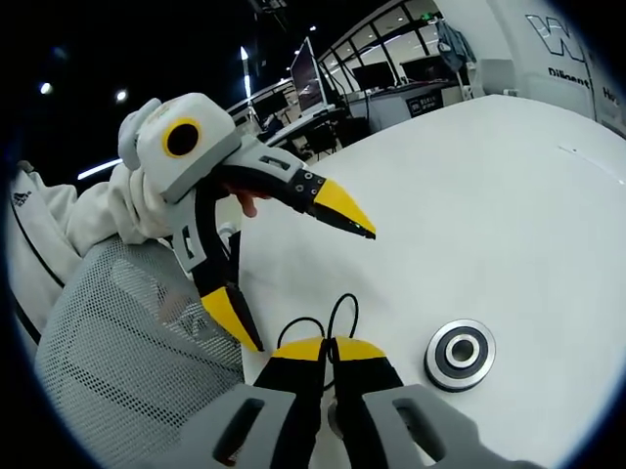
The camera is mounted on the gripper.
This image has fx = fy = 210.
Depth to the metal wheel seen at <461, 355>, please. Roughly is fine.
Its depth is about 8cm.
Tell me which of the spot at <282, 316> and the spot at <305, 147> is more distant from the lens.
That's the spot at <305, 147>.
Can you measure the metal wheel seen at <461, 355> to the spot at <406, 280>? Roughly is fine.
Roughly 8cm in a straight line.
